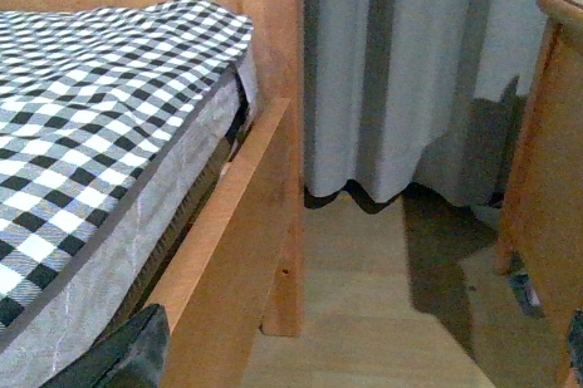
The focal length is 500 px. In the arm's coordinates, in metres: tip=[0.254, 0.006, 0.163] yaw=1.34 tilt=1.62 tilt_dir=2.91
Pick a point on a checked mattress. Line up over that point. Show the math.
Checked mattress: at (47, 101)
Going straight down, the gripper lands: below the picture
Gap right in the picture ≈ -0.171 m
Gap up in the picture ≈ 0.217 m
Picture right, in the arm's axes = (cos(yaw), sin(yaw)) = (cos(1.34), sin(1.34)) = (0.229, 0.973)
Picture up, in the arm's axes = (-sin(yaw), cos(yaw)) = (-0.973, 0.229)
Move = gap right × picture right + gap up × picture up = -0.171 × (0.229, 0.973) + 0.217 × (-0.973, 0.229) = (-0.250, -0.117) m
New position = tip + move = (0.254, 0.006) + (-0.250, -0.117) = (0.004, -0.111) m
Length of the move = √((-0.250)² + (-0.117)²) = 0.276 m
Lined up to begin with (within 0.02 m)? 0.276 ≥ 0.02, so no
